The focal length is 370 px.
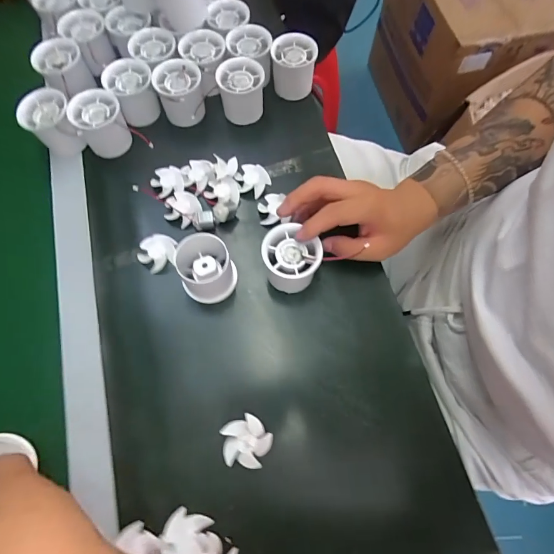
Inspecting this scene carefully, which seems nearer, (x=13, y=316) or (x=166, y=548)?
(x=166, y=548)

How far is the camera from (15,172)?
65.3 centimetres

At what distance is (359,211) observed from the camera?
34.2 centimetres

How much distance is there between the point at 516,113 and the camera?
36.6 centimetres

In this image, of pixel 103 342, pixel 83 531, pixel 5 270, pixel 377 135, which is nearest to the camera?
pixel 83 531

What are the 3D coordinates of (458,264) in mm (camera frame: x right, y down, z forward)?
(215, -14, 432)

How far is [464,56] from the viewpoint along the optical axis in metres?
0.959

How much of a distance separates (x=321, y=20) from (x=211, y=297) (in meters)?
0.734

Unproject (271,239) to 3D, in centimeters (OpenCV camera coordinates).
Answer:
(-0.6, -3.6, 35.5)

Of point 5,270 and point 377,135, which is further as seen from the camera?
point 377,135

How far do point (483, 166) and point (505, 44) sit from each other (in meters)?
0.841

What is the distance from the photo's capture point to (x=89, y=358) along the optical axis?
1.226 feet

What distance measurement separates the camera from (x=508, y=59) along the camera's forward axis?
100.7cm

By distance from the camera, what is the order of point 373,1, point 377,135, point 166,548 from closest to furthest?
point 166,548 < point 373,1 < point 377,135

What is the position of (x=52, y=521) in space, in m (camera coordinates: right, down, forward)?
(-0.131, 0.143, 0.213)

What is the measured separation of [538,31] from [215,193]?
1.059 metres

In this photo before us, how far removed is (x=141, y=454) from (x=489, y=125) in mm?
477

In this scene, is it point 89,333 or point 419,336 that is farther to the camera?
point 419,336

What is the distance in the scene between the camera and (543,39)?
3.163 feet

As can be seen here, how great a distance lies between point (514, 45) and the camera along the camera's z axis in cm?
95.4

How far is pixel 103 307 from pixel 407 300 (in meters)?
0.372

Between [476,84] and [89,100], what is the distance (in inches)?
43.46

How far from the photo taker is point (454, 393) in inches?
16.92
